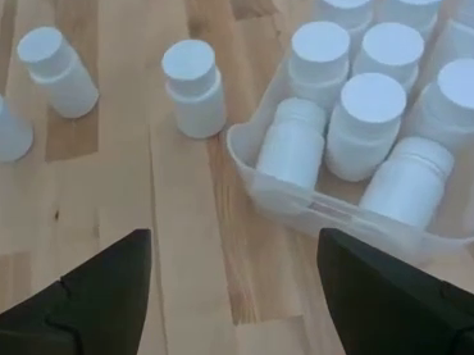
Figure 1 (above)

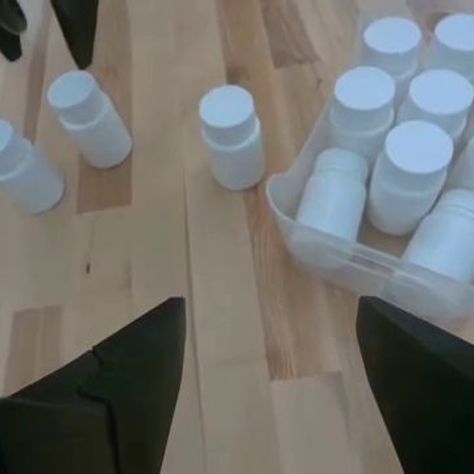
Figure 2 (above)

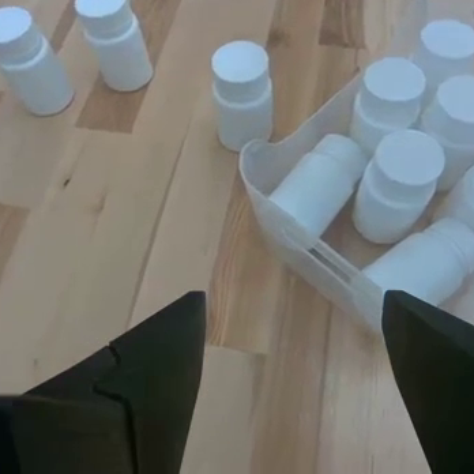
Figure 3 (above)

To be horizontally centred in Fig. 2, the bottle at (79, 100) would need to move right.
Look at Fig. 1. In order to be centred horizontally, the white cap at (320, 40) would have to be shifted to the left.
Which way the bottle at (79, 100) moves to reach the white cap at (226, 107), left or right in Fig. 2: right.
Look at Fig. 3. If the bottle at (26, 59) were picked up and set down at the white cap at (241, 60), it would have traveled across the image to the right.
